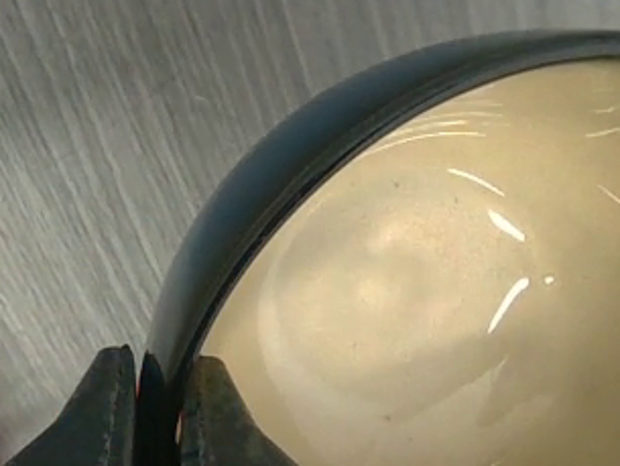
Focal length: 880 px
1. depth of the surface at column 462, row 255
17.8 cm
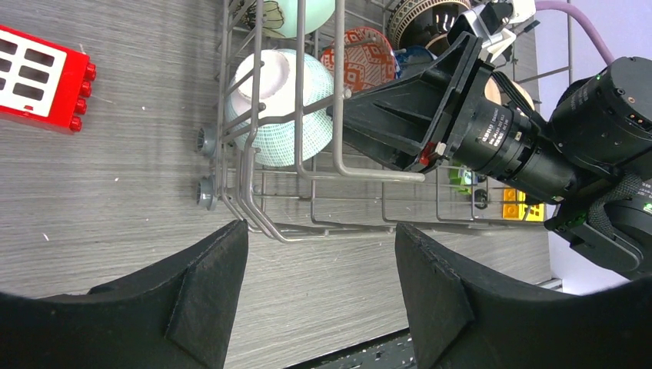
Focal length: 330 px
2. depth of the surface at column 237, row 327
35.6 cm
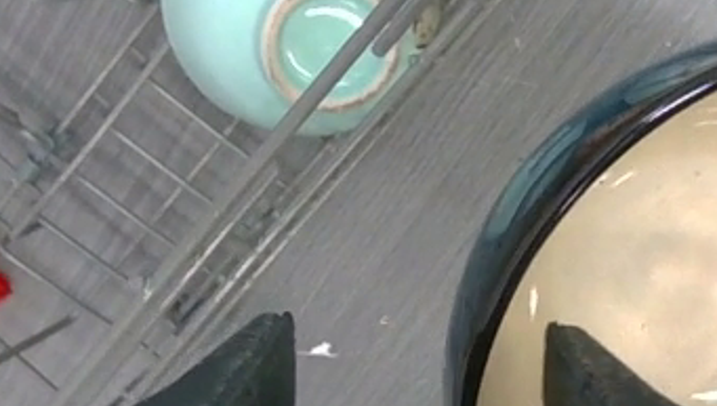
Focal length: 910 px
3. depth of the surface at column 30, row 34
48.7 cm
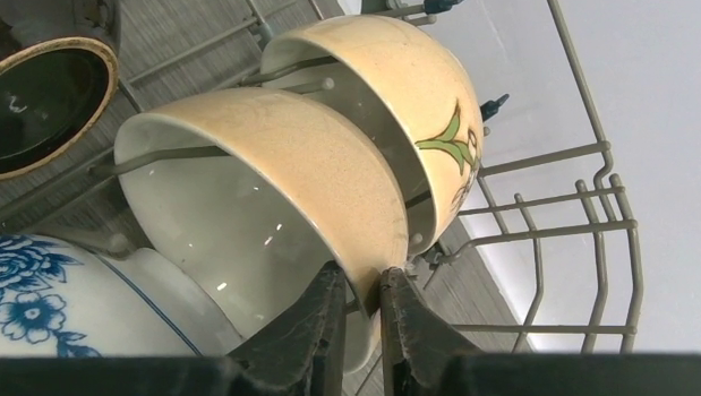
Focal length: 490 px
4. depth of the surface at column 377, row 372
33.1 cm
